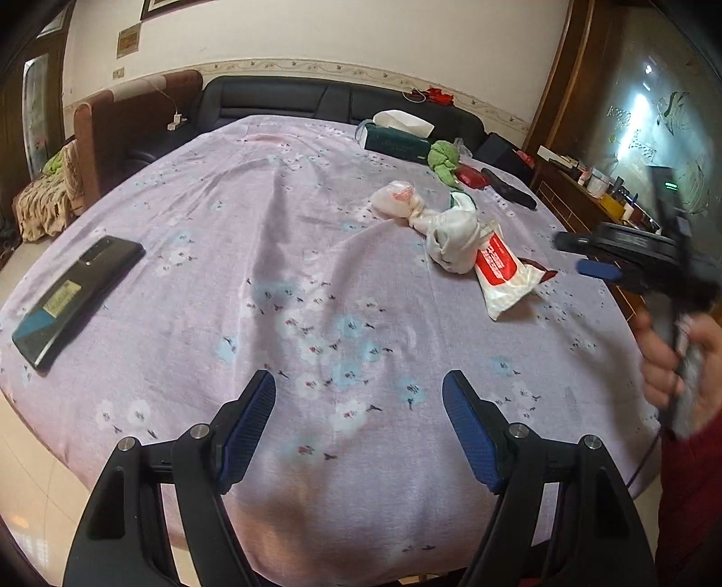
For this image, is the dark sofa at (289, 97) less than 3000 millimeters away from the camera?
Options: No | Yes
Yes
Find the real distance, not the image one, between the surface at (475, 108) and the dark green tissue box at (396, 138).
Options: 733 millimeters | 366 millimeters | 183 millimeters | 1466 millimeters
1466 millimeters
Give me the direct distance from the dark sofa at (289, 97) to the red-and-white wrapper at (499, 274).
Options: 1634 millimeters | 1165 millimeters
1634 millimeters
Does the gap between the lens and the dark green tissue box at (396, 138) exceed 1200 millimeters?
Options: No | Yes
No
Distance from the big table at (289, 253) to the surface at (534, 180)?
Options: 4049 millimeters | 1551 millimeters | 6541 millimeters | 2506 millimeters
1551 millimeters
The surface at (358, 437) to the surface at (547, 105), how far?
Options: 1899 millimeters | 3342 millimeters | 1079 millimeters
1899 millimeters
What's the depth of the red-and-white wrapper at (499, 274) in this frame?
Options: 161 millimeters | 443 millimeters | 267 millimeters | 97 millimeters
267 millimeters
The surface at (440, 199) vs the big table at (289, 253): how much deeper into the scene is the first?
Options: 391 millimeters | 184 millimeters
184 millimeters
